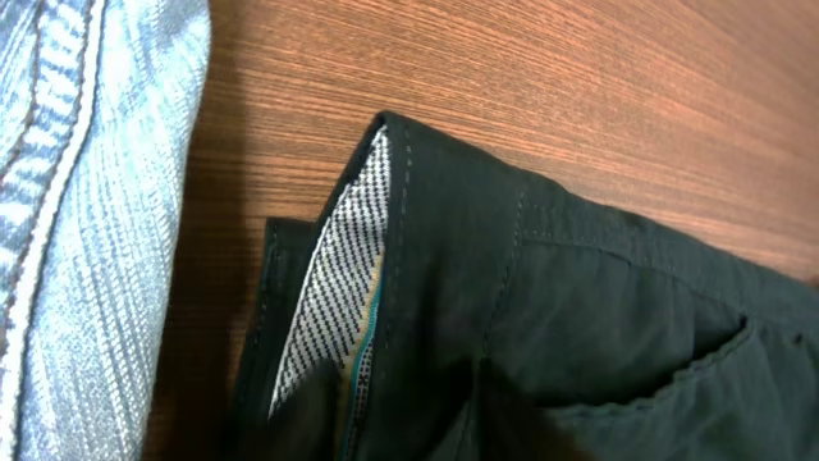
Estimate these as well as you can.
<question>How far away along the pointing direction is the black fabric located at (646, 333) from the gripper fingertips?
[A] 3.3 centimetres
[B] 7.0 centimetres
[C] 14.8 centimetres</question>
<answer>[B]</answer>
<question>Which direction, left or right, aligns the end effector with the black fabric located at (646, 333)?
[A] right
[B] left</question>
<answer>[A]</answer>
